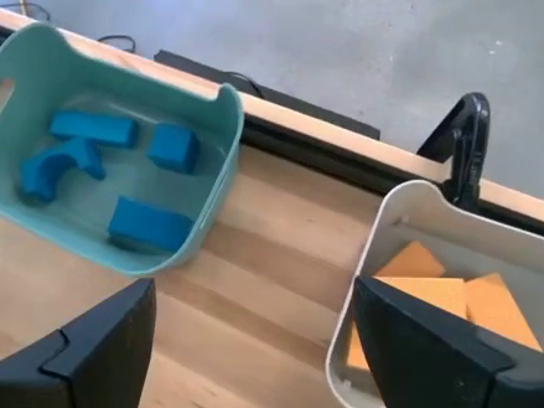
### Under 31cm from my fingertips to the blue cube at (172, 150)? Reply YES or NO.
YES.

### closest to fingertips? the teal bin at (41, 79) / the orange block at (492, 309)
Use a full sentence.
The fingertips lie closer to one of the teal bin and the orange block at (492, 309): the orange block.

